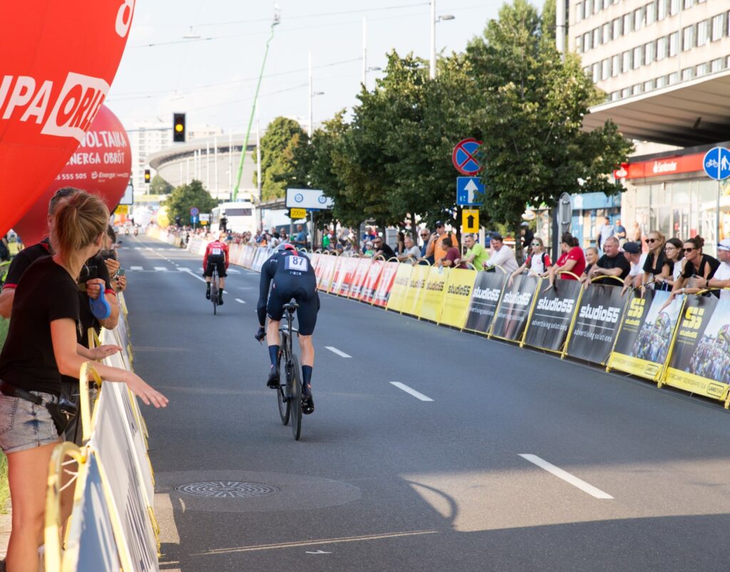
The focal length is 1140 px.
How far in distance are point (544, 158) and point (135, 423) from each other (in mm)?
19871

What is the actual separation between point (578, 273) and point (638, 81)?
64.9 m

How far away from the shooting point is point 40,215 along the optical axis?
45.2 ft

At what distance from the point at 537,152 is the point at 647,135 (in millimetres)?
11540

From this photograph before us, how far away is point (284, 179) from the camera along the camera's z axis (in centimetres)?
6144

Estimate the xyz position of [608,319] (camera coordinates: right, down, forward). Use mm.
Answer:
(3395, 472, 15930)

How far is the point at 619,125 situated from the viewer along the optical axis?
3366cm

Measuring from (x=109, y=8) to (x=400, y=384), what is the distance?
9.14 metres

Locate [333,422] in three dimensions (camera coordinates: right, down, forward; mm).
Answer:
(-304, 1309, 10953)

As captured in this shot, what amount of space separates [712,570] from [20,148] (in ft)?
13.8

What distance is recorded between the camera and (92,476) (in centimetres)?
350

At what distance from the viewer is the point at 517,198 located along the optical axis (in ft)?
84.2

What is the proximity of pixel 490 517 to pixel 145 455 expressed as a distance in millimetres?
2239

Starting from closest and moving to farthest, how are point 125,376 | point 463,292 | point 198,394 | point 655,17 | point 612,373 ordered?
point 125,376
point 198,394
point 612,373
point 463,292
point 655,17

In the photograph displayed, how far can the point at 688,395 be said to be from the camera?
13453 millimetres

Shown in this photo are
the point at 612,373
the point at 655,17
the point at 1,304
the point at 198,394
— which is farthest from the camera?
the point at 655,17

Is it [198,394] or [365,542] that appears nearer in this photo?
[365,542]

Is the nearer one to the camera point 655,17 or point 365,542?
point 365,542

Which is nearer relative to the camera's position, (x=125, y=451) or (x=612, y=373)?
(x=125, y=451)

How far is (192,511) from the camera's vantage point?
737 cm

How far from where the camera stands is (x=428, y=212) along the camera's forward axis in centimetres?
3422

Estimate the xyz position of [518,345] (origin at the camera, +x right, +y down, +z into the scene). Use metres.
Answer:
(2.55, 0.99, 18.98)

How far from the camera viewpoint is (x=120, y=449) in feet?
15.4
